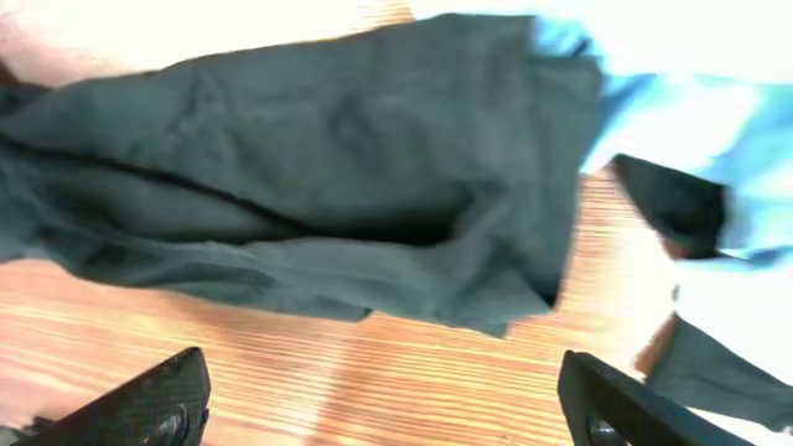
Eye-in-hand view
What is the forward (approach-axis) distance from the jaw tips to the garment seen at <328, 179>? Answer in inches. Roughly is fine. About 5 inches.
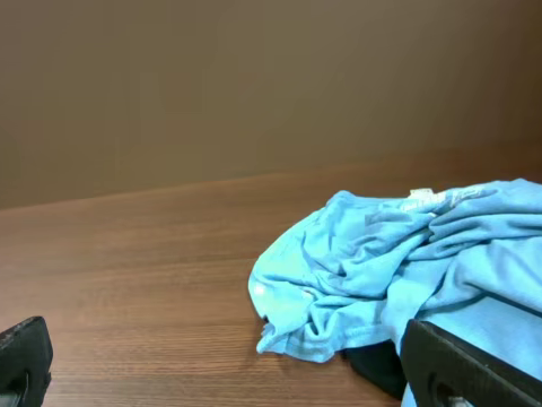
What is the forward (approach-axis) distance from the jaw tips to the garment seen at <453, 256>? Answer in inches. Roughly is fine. About 6 inches.
